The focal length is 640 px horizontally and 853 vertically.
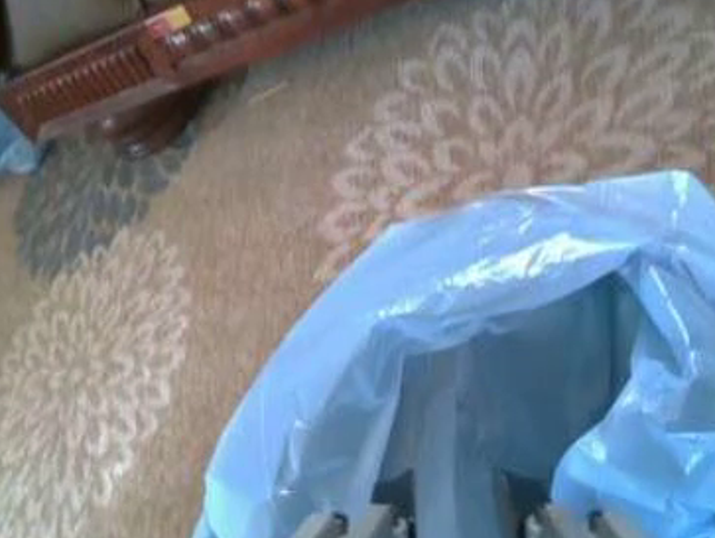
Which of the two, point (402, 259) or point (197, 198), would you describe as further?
point (197, 198)

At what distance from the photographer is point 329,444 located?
0.252 metres

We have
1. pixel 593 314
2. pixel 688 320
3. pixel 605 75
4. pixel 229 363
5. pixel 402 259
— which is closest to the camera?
pixel 688 320

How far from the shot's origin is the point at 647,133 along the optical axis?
0.582 m

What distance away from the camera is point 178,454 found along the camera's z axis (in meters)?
0.677

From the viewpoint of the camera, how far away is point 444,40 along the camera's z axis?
771 mm

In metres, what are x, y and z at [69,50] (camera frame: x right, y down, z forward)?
(-0.353, -0.202, 0.831)

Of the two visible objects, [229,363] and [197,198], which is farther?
[197,198]

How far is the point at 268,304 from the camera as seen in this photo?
71.2 cm

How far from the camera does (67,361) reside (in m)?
0.826

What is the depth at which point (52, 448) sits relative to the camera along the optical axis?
0.767 m

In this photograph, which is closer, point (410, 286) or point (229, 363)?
point (410, 286)

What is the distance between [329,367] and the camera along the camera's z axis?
0.850 feet

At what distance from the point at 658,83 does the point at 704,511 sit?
0.487 m

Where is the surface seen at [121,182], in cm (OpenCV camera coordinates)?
(-33.9, -9.3, 96.2)

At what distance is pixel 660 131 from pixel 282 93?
1.610 feet

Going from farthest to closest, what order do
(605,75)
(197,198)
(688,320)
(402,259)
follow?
(197,198) → (605,75) → (402,259) → (688,320)

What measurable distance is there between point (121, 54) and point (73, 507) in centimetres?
40.1

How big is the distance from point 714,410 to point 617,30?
0.521 meters

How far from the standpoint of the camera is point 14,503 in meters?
0.749

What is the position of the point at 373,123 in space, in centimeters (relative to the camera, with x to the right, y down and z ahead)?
(2.0, -12.8, 76.3)

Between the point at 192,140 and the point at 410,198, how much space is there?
38.5 cm

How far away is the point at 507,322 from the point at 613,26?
1.625 feet
